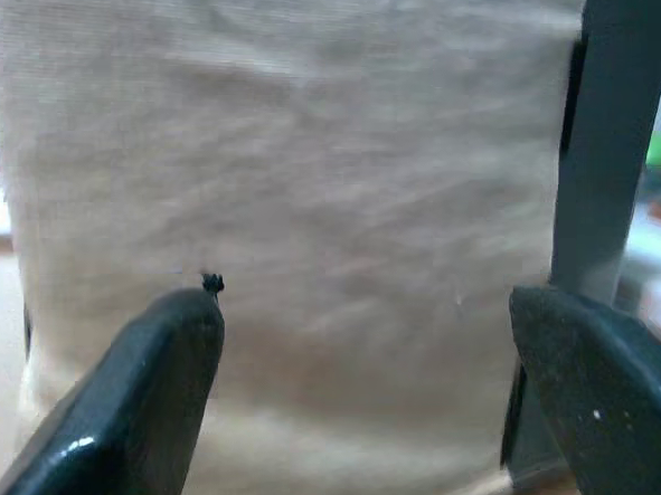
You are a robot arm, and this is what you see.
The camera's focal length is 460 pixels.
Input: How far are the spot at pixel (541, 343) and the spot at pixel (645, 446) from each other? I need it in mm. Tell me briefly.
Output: Between the spot at pixel (541, 343) and the spot at pixel (645, 446), the distance is 29 mm.
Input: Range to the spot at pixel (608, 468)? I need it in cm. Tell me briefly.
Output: The range from the camera to the spot at pixel (608, 468) is 6.8 cm.
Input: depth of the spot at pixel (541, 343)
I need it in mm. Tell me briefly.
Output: The camera is separated from the spot at pixel (541, 343) by 88 mm.
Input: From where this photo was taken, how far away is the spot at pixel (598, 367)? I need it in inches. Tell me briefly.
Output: In this image, the depth of the spot at pixel (598, 367) is roughly 2.7 in.
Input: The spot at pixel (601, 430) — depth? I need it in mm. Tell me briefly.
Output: In this image, the depth of the spot at pixel (601, 430) is roughly 70 mm.
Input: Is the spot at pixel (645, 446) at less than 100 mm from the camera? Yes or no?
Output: Yes.
